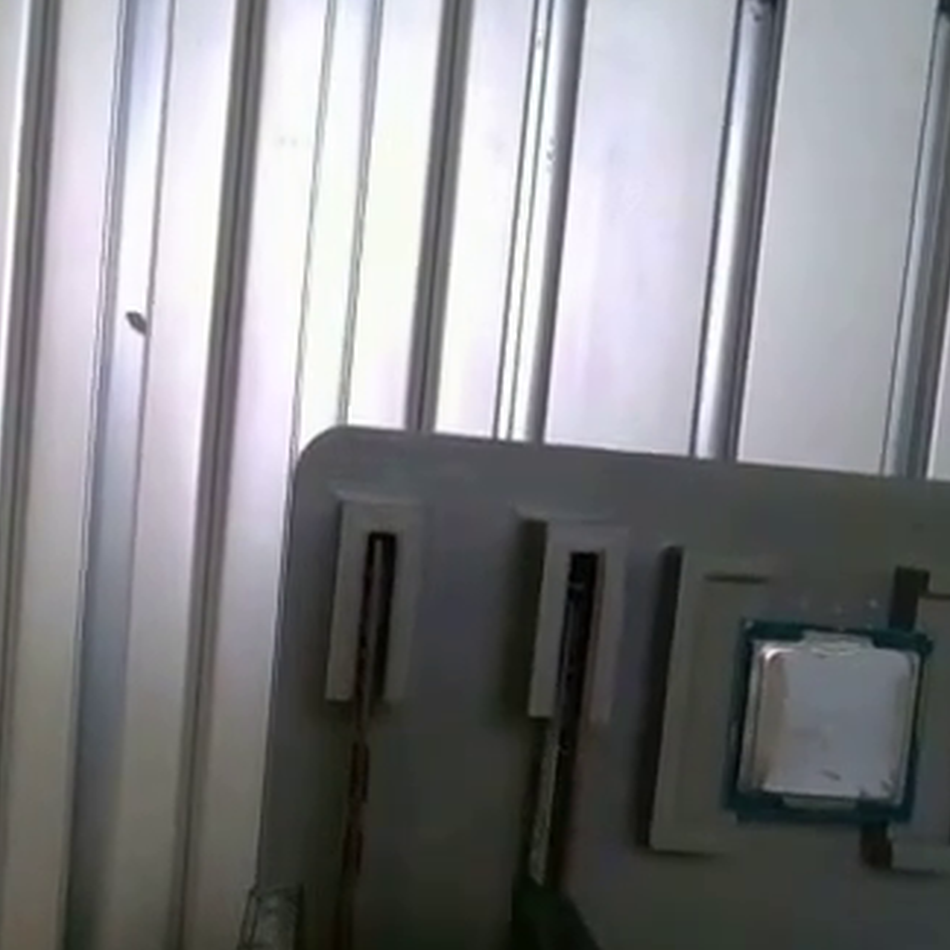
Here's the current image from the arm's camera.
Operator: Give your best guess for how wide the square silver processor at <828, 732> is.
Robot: 3.2 centimeters
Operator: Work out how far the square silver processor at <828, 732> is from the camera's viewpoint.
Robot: 21.6 centimeters
